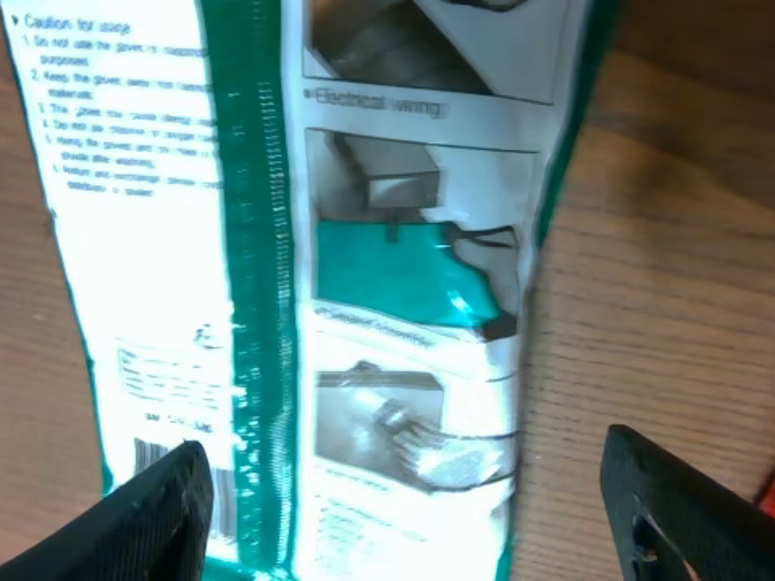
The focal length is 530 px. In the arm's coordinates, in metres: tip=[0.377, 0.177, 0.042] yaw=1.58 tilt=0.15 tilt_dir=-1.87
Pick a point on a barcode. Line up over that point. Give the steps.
Barcode: pixel (225, 531)
Where the gripper would land: (422, 346)
Offset right in the picture ≈ -0.070 m
Offset up in the picture ≈ -0.082 m
Picture right, in the arm's axes = (cos(yaw), sin(yaw)) = (cos(1.58), sin(1.58)) = (-0.009, 1.000)
Picture up, in the arm's axes = (-sin(yaw), cos(yaw)) = (-1.000, -0.009)
Move = offset right × picture right + offset up × picture up = -0.070 × (-0.009, 1.000) + (-0.082) × (-1.000, -0.009) = (0.083, -0.069) m
Target = tip + move = (0.377, 0.177) + (0.083, -0.069) = (0.460, 0.108) m
Distance to move = √(0.083² + (-0.069)²) = 0.108 m
Lined up before moving (within 0.02 m)? 0.108 ≥ 0.02, so no
